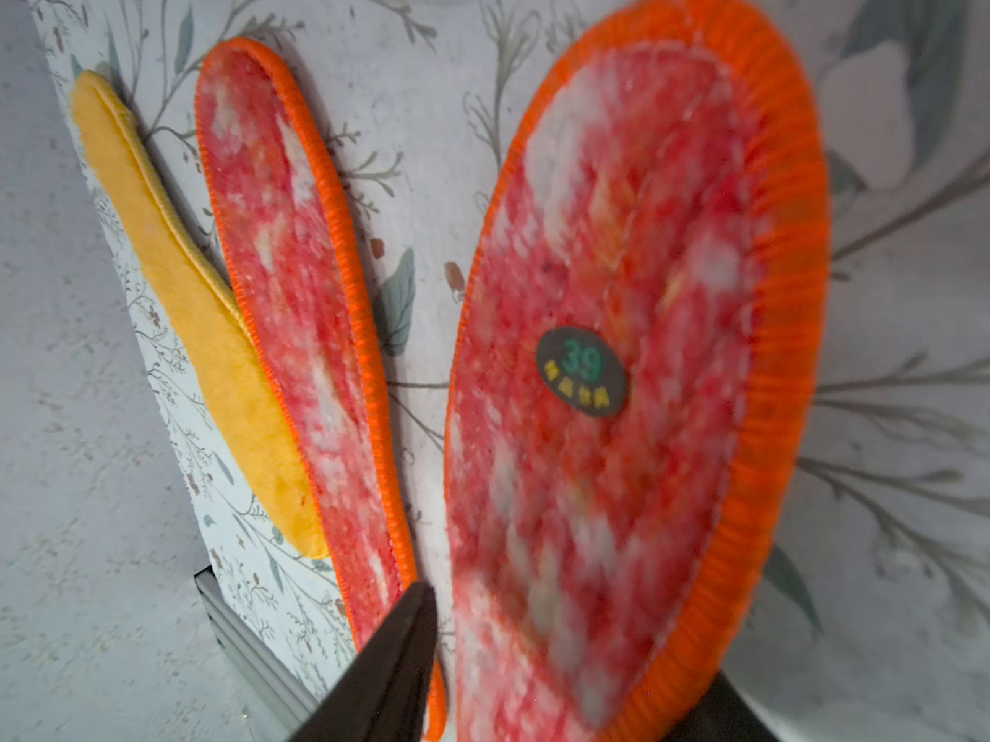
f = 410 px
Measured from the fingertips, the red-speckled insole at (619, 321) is 0.07 m away.
